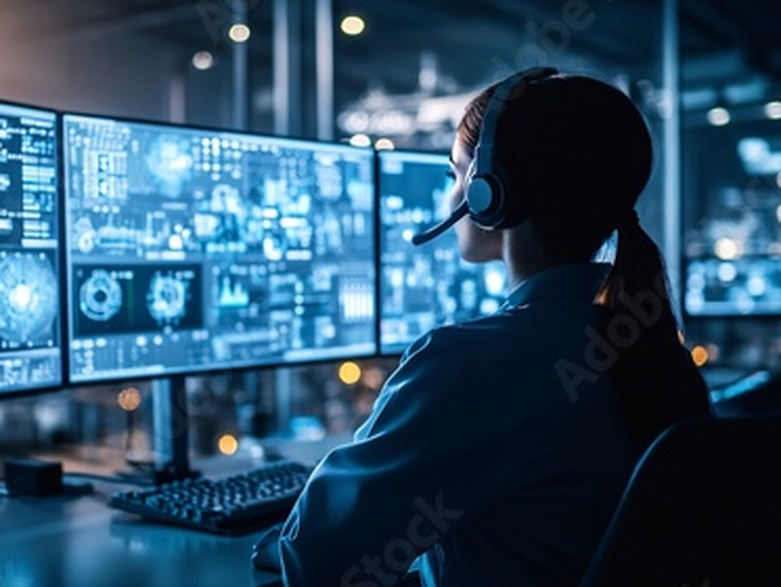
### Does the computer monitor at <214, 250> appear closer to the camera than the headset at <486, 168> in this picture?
No

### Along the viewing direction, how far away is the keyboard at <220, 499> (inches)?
87.0 in

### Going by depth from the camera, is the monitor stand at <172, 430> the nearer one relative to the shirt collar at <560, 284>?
No

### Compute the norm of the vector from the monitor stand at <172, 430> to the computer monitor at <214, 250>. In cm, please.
33.5 cm

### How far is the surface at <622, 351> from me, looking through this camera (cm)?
173.8 cm

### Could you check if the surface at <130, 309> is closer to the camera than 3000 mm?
Yes

